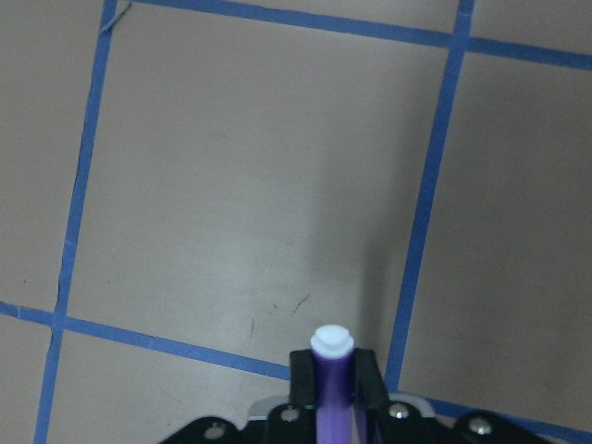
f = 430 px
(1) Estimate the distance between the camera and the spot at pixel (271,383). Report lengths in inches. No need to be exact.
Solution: ~12 inches
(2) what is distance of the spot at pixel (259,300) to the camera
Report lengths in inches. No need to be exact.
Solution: ~12 inches
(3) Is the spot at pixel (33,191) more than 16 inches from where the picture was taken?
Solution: no
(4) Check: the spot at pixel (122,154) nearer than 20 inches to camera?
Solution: yes
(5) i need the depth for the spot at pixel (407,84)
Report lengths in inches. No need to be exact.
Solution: ~11 inches
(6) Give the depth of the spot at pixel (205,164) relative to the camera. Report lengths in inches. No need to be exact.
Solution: ~12 inches
